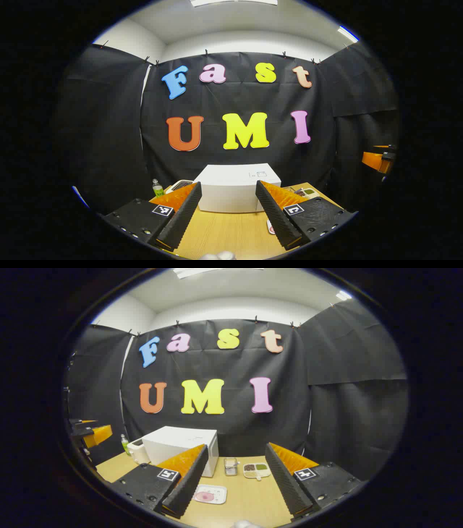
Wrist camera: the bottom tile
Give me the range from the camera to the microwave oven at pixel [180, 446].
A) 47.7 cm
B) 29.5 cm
A
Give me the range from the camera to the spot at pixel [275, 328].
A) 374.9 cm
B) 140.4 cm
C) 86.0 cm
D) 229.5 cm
C
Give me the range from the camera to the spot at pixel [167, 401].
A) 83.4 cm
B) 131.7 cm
A
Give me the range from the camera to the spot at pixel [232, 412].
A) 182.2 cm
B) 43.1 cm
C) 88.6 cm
C
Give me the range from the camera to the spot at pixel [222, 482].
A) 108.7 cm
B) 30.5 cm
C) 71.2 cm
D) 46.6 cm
D
